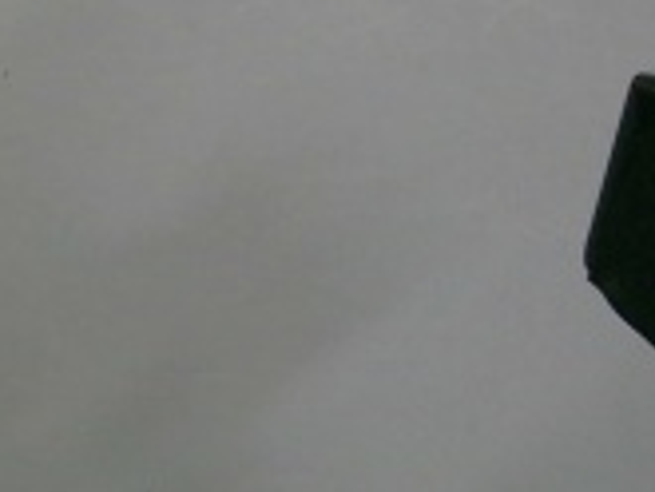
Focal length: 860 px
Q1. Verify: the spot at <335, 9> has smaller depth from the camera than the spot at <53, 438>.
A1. Nope

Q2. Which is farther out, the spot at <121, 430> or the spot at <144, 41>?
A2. The spot at <144, 41>

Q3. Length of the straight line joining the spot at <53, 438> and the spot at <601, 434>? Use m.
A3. 0.110 metres

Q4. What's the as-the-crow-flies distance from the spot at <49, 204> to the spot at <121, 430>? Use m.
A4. 0.052 metres

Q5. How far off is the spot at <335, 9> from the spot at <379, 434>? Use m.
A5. 0.107 metres

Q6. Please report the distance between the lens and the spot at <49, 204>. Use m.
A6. 0.182 metres

